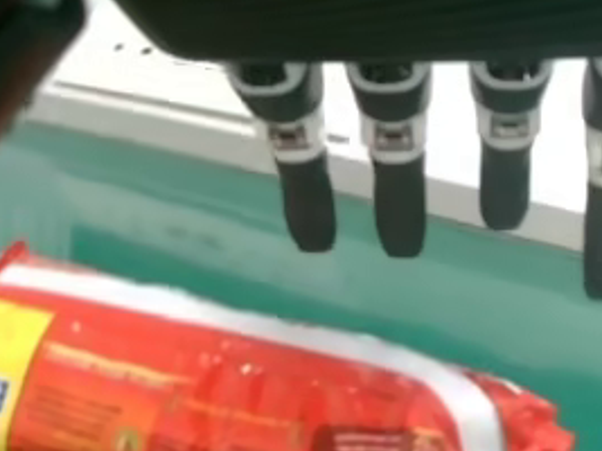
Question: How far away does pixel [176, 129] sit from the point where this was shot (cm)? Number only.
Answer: 49.0

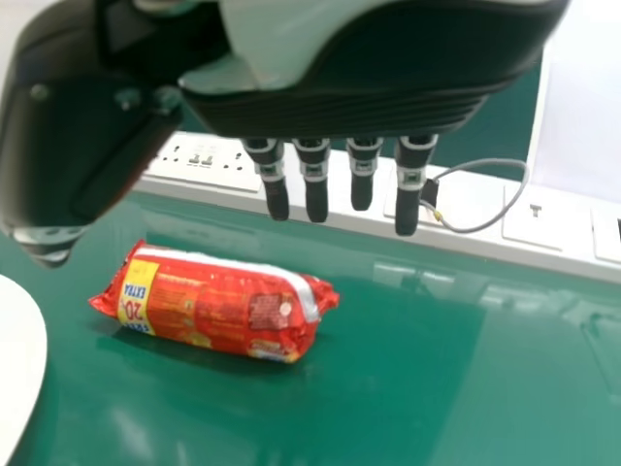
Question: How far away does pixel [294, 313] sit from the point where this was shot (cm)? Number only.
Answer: 20.5

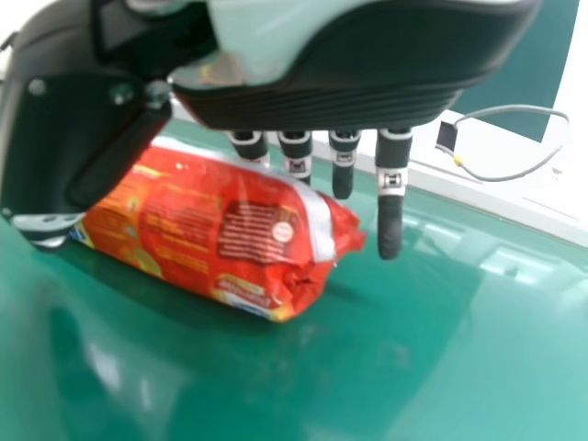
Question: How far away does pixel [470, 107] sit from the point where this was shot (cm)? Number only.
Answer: 40.7

